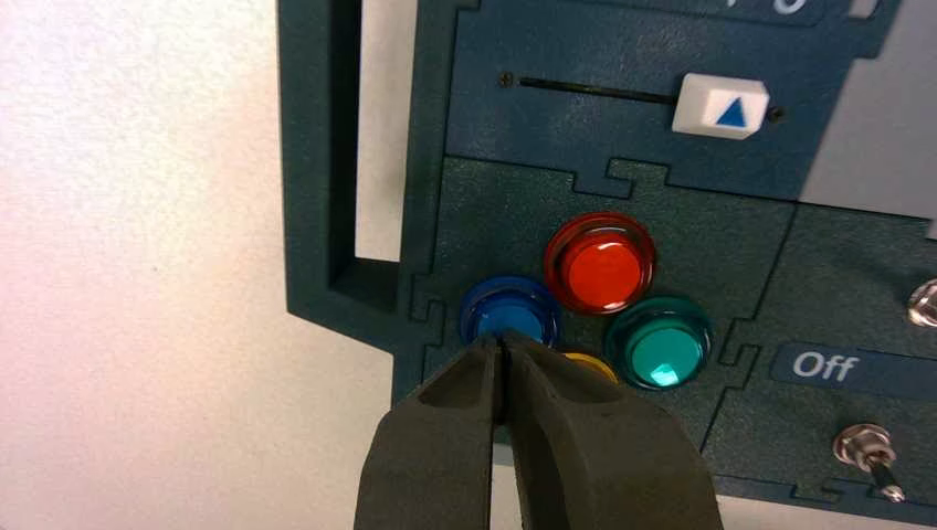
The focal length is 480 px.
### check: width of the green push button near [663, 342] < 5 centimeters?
yes

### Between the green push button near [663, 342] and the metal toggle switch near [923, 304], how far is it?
7.4 centimeters

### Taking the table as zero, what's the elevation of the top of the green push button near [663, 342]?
9.5 centimeters

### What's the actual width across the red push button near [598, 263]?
3.0 centimeters

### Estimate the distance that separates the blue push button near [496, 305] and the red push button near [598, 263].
3.2 centimeters

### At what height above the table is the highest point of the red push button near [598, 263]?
9.4 centimeters

